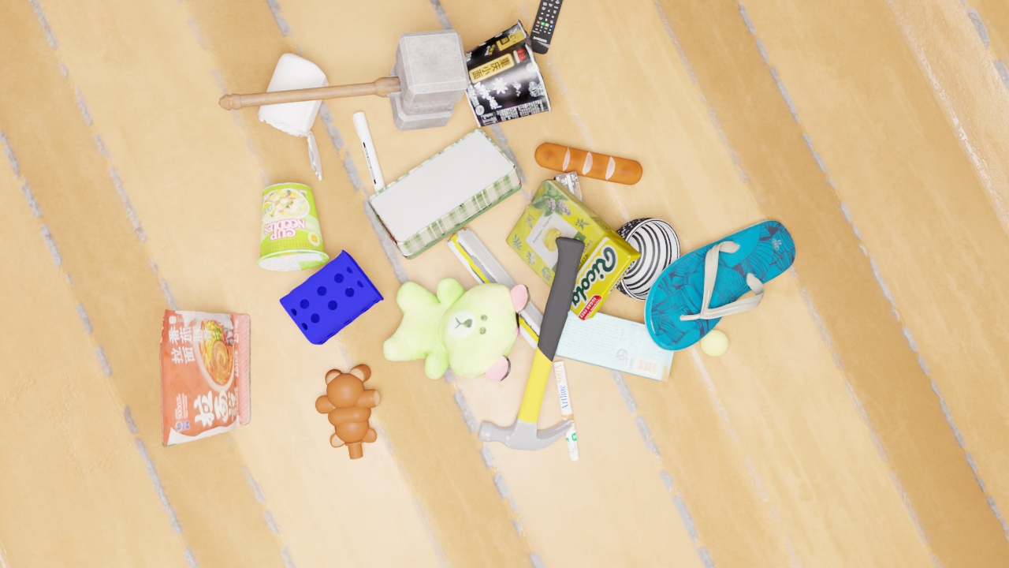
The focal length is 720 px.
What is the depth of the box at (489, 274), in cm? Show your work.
Edges: (455, 232), (539, 333)
Physical span: about 19.1 cm
Apparent span = sqrt((539 - 455)^2 + (333 - 232)^2) = 131 px
Distance = focal length * physical span / apparent span = 720 * 19.1 / 131 = 105.0 cm
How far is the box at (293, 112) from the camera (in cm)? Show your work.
Edges: (284, 53), (321, 180)
Physical span: about 19.1 cm
Apparent span = sqrt((321 - 284)^2 + (180 - 53)^2) = 132 px
Distance = focal length * physical span / apparent span = 720 * 19.1 / 132 = 104.2 cm
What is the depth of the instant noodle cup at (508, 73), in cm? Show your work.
Edges: (518, 20), (548, 111)
Physical span: about 13.9 cm
Apparent span = sqrt((548 - 518)^2 + (111 - 20)^2) = 96 px
Distance = focal length * physical span / apparent span = 720 * 13.9 / 96 = 104.2 cm
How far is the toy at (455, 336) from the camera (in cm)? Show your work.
Edges: (384, 341), (515, 341)
Physical span: about 18.3 cm
Apparent span = 515 - 384 = 131 px
Distance = focal length * physical span / apparent span = 720 * 18.3 / 131 = 100.6 cm
